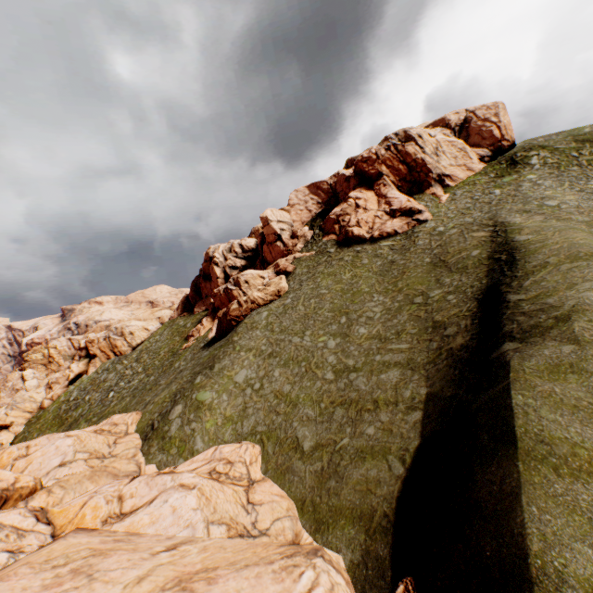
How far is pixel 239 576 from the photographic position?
28.4 feet

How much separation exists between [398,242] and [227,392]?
27057 millimetres

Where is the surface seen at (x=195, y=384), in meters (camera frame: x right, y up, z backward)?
(-9.66, -8.42, -28.22)

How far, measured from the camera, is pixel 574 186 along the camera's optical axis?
32438 mm

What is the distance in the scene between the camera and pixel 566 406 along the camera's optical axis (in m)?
9.87

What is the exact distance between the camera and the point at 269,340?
30.6m

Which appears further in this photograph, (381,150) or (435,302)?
(381,150)

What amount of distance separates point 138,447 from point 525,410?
87.4ft

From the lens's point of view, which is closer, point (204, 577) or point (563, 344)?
point (204, 577)

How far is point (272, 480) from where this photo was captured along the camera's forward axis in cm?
1817

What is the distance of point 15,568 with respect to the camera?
913 centimetres

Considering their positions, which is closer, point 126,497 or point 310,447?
point 126,497

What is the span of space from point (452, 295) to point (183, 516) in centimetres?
2267

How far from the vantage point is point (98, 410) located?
136 ft

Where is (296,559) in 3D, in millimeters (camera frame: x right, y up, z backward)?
(15, -8437, -9523)

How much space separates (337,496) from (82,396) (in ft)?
170

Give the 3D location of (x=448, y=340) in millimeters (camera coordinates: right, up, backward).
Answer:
(10008, -2890, -19469)

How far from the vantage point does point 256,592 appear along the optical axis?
26.8ft

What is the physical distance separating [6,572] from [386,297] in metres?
28.1

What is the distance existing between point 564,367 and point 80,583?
17413mm

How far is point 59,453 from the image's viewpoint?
2250cm

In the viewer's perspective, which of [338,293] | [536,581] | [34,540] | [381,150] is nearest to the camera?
[536,581]

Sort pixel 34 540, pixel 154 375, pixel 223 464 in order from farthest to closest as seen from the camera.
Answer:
pixel 154 375 → pixel 223 464 → pixel 34 540
